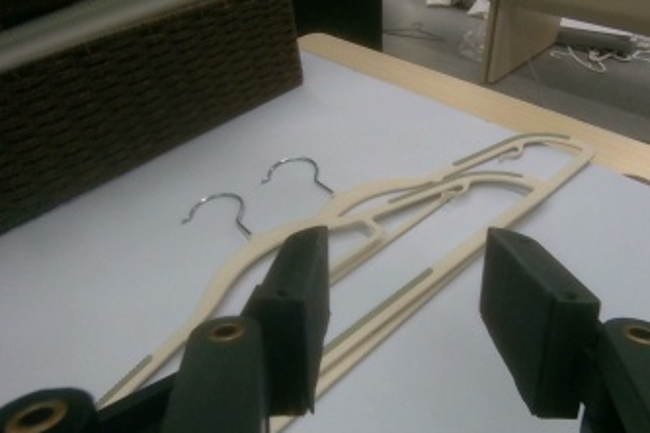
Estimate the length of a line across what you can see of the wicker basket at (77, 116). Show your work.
True size ≈ 11.0 cm
Opposite edges: (84, 43), (142, 160)
Apparent size = √((142 - 84)² + (160 - 43)²) = 131 px
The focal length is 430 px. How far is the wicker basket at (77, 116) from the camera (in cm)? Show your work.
Depth = focal length · true size / apparent size = 430 · 11.0 / 131 = 36.1 cm
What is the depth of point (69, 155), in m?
0.370
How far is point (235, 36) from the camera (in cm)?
43.3
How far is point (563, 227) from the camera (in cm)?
33.1
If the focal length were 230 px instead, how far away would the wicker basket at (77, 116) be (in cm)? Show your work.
Depth = focal length · true size / apparent size = 230 · 11.0 / 131 = 19.3 cm
